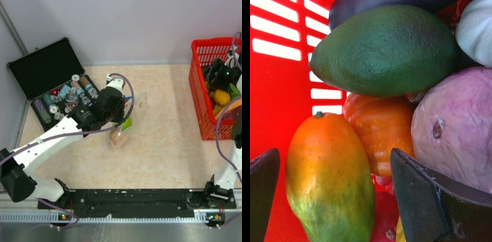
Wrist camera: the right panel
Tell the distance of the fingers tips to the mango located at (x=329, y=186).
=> Approximately 1.0 inches
